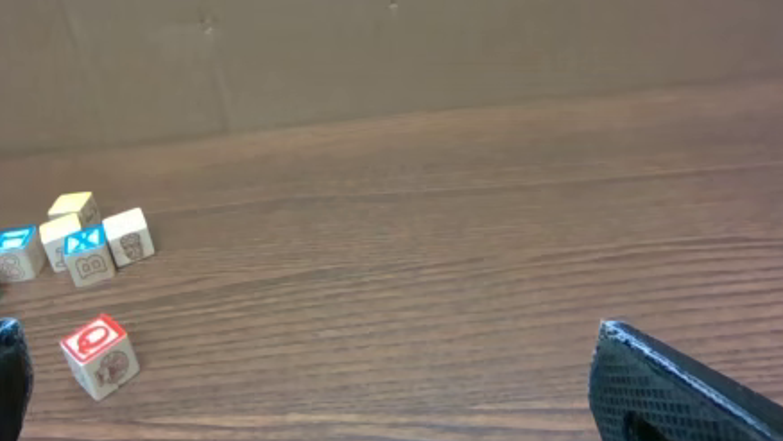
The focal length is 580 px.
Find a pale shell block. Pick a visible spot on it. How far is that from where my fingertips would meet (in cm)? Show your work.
Where the fingertips would meet: at (305, 352), depth: about 9.5 cm
Pale shell block: at (126, 228), depth: about 44.7 cm
Ahead = object depth - fingertip depth = 44.7 - 9.5 = 35.2 cm
Right of the fingertips: about -13.8 cm
Down from the fingertips: about 3.4 cm
Straight-line distance = sqrt(ahead^2 + right^2 + down^2) = sqrt(35.2^2 + (-13.8)^2 + 3.4^2) = 38.0 cm
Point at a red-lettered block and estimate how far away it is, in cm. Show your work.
Pixel: (99, 346)
Opposite edges: (83, 328), (120, 384)
Size in pixels = sqrt((120 - 83)^2 + (384 - 328)^2) = 67 px
Physical size: about 4.0 cm
Depth = focal length * physical size / size in pixels = 580 * 4.0 / 67 = 34.6 cm
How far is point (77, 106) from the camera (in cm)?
66.2
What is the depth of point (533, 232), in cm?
41.3
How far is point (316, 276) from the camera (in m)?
0.407
